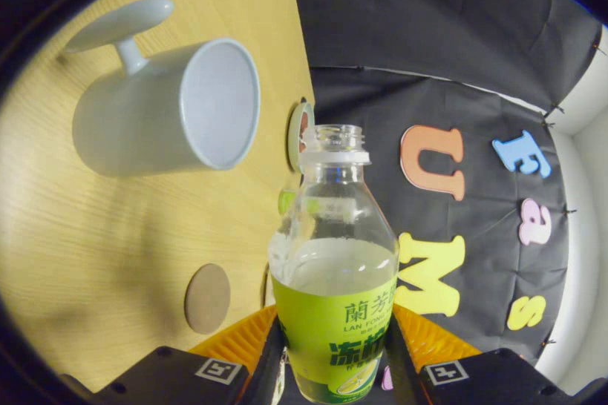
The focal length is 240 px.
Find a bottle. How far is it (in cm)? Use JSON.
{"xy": [335, 273], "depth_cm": 9.0}
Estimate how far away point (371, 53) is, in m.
0.74
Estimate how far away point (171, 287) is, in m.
0.16
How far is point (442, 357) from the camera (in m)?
0.07
